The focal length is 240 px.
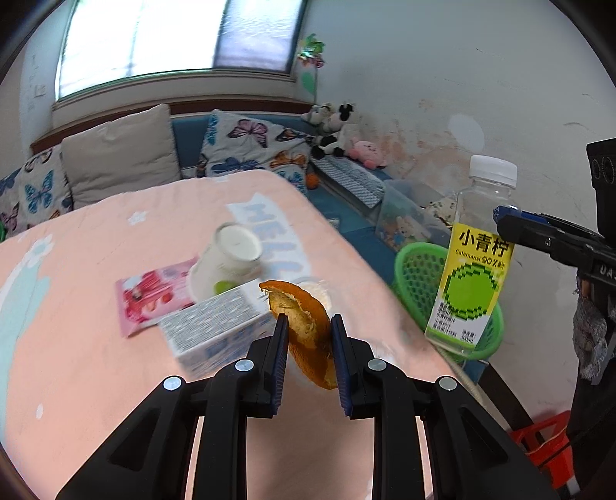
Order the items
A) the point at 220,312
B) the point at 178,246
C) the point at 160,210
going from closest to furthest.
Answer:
the point at 220,312 < the point at 178,246 < the point at 160,210

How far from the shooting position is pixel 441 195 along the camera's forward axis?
0.954m

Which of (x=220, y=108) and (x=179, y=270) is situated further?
(x=220, y=108)

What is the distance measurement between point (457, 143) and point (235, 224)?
1.045 metres

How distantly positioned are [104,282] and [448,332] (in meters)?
0.411

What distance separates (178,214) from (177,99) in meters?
1.425

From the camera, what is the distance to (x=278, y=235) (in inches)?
15.51

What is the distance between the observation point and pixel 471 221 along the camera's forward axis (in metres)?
0.137

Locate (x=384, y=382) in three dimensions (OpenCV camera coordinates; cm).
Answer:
(2.5, 4.0, 6.8)

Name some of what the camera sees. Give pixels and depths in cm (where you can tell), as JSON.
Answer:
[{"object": "bottle", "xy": [475, 269], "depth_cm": 14.3}, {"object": "clear storage box", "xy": [407, 219]}, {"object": "pink bedspread", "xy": [96, 365]}, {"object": "green mesh basket", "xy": [414, 269]}, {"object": "tipped paper cup", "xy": [227, 262], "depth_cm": 21.3}, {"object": "pink snack wrapper", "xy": [150, 300], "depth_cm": 22.0}]

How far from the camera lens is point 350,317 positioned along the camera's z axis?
0.292 m

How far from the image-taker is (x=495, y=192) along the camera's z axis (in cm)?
12.0

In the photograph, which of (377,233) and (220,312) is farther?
(377,233)

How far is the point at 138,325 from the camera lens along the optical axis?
0.664ft

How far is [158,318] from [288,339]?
18.9cm

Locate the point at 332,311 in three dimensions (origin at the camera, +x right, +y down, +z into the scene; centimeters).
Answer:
(3.2, 6.3, 29.6)

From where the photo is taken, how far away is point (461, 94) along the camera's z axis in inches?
26.74

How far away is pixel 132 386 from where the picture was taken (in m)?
0.165
